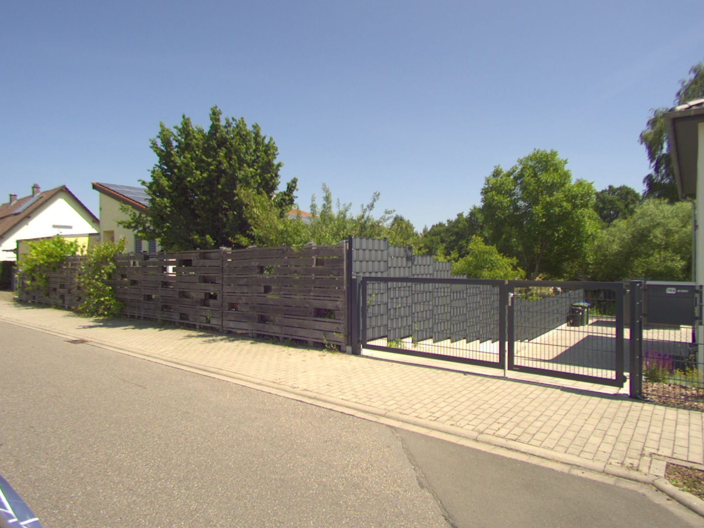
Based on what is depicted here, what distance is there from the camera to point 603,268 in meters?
32.4

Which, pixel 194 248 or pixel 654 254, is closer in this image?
pixel 194 248

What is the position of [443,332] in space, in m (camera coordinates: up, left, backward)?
(-1.57, -2.14, -10.44)

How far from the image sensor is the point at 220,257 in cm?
981

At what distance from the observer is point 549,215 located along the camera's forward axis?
3141 centimetres

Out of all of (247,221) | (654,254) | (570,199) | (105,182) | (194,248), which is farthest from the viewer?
(570,199)

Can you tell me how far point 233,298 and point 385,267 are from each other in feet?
11.1

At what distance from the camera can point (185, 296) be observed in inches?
431

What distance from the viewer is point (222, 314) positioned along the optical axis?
981cm

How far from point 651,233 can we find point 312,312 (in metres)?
28.8

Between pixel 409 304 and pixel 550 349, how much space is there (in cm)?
989

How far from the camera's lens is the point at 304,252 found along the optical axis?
8.21 meters

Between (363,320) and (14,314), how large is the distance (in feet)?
45.0

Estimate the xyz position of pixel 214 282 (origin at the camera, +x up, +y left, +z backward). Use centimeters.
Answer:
(-41, 318, -1016)

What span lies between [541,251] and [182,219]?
30.7m

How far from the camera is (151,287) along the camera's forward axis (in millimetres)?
11737

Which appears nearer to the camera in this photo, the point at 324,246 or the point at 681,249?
the point at 324,246

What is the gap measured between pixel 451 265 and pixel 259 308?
15.8ft

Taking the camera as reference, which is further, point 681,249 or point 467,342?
point 681,249

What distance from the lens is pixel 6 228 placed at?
116ft

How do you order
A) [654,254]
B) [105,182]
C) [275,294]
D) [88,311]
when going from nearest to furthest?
[275,294]
[88,311]
[105,182]
[654,254]

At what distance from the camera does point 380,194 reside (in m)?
9.18

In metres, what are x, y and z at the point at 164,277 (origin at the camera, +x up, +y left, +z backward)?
(-0.33, 4.80, -11.22)
